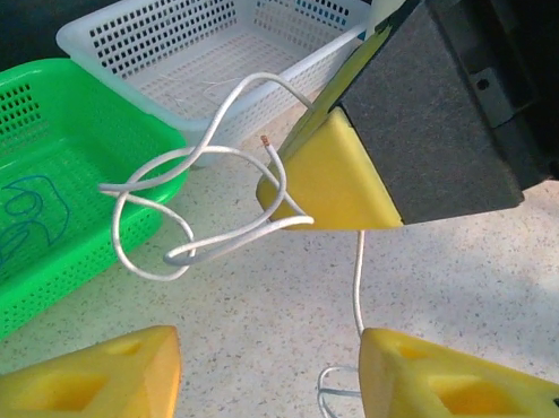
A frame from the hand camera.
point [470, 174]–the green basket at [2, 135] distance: 52.4 cm
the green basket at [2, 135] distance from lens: 48.4 cm
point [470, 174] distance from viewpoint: 11.6 cm
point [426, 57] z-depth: 10.9 cm
